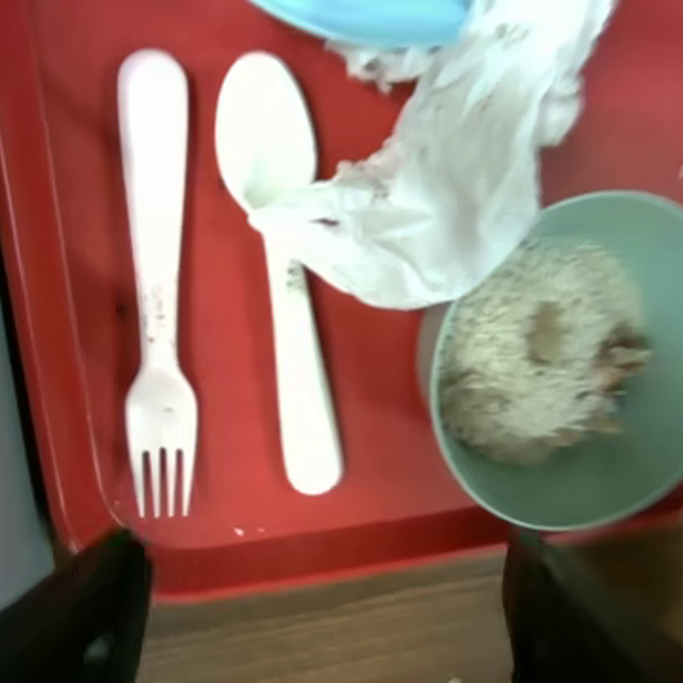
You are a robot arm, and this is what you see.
To line up with the pale green bowl at x=668, y=302, the gripper must shift right.
Right now, the white fork at x=154, y=285 is 14.2 cm from the gripper tips.
Measured at the fingertips, my distance to the crumpled napkin at x=450, y=162 is 11.7 cm.
Measured along the approach axis, the fingertips are short of the pale green bowl at x=668, y=302 by 14.5 cm.
